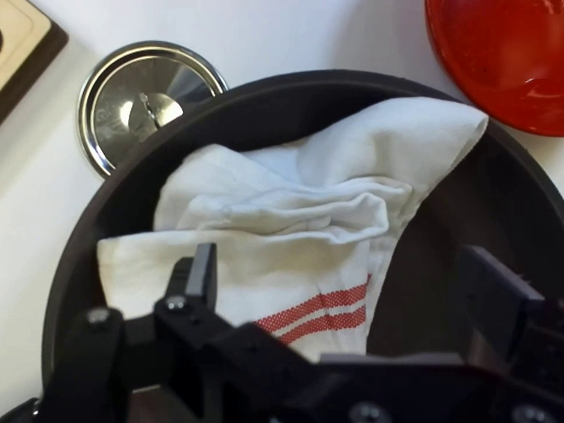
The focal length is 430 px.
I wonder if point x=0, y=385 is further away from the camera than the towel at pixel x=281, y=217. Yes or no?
Yes.
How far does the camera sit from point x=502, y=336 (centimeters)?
13.7
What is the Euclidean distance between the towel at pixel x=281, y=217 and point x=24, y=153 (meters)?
0.171
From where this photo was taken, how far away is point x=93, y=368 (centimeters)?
8.6
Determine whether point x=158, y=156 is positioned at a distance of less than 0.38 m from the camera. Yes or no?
Yes.
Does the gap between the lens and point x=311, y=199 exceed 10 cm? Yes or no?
Yes.
